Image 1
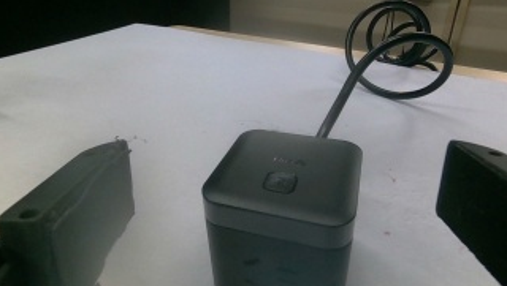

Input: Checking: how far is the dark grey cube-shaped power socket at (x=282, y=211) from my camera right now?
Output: 12.5 centimeters
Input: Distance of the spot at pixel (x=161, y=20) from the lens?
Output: 113.9 centimeters
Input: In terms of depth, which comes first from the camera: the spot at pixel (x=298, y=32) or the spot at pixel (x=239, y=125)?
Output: the spot at pixel (x=239, y=125)
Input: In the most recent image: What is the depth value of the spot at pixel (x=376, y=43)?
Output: 146.2 centimeters
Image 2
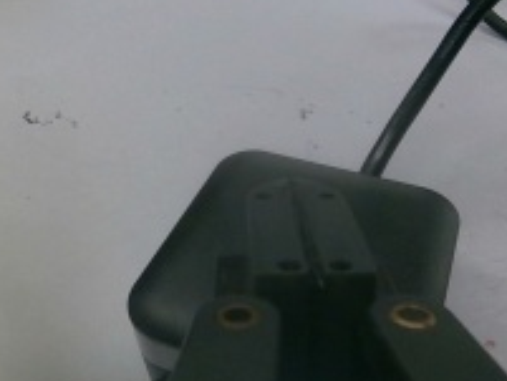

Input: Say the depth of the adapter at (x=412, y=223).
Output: 12.0 centimeters
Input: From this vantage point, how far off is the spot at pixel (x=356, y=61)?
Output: 28.4 centimeters
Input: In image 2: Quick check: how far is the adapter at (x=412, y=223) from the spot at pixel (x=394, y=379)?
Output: 6.2 centimeters
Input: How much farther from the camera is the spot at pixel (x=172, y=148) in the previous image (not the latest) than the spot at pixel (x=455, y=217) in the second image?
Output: 14.6 centimeters
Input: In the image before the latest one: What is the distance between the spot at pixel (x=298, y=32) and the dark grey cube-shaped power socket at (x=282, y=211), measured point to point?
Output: 164.7 centimeters
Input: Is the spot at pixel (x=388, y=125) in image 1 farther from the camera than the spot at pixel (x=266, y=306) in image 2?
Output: yes
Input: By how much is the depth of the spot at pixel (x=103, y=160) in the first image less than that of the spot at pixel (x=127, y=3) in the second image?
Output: 26.9 centimeters
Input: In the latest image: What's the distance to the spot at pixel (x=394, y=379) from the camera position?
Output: 6.3 centimeters
